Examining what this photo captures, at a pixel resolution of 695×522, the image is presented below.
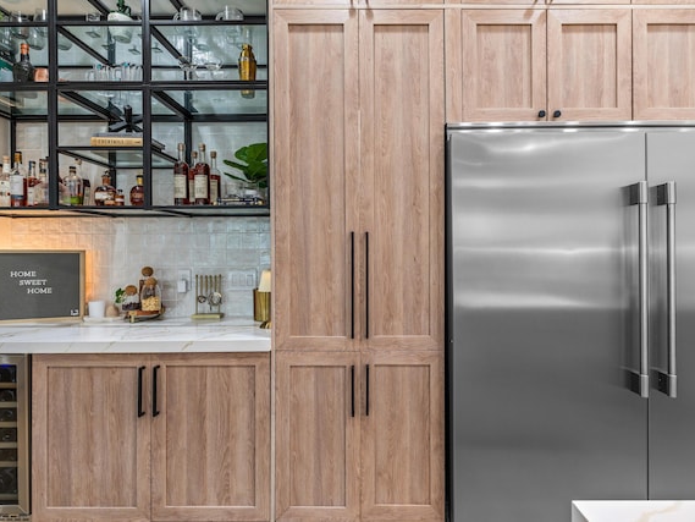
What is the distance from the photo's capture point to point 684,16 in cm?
183

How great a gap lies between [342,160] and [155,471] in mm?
1458

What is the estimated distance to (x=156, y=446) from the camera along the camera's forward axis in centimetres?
192

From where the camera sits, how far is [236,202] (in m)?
2.19

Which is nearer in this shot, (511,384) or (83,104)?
(511,384)

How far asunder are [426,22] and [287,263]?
44.1 inches

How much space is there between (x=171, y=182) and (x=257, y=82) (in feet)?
2.68

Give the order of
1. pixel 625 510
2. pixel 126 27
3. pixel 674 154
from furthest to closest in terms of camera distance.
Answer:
pixel 126 27, pixel 674 154, pixel 625 510

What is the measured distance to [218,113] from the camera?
247 cm

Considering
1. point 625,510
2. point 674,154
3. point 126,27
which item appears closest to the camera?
point 625,510

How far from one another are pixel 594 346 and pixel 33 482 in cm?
224

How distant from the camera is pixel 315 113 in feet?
6.30

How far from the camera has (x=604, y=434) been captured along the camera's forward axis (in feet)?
5.74

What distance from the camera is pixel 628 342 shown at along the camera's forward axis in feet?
5.64

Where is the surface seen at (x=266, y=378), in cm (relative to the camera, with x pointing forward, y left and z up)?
(192, 32, -47)

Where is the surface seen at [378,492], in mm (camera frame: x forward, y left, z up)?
(1889, -124, -927)

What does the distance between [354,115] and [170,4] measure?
1.25 m

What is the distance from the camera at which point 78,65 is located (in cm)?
250

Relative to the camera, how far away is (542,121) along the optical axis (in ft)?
6.13

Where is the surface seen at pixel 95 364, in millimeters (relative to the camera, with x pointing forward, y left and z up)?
(1922, 1004, -415)

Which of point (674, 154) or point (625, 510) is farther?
point (674, 154)

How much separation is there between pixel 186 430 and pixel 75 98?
1591mm

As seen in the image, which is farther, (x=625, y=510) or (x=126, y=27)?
(x=126, y=27)
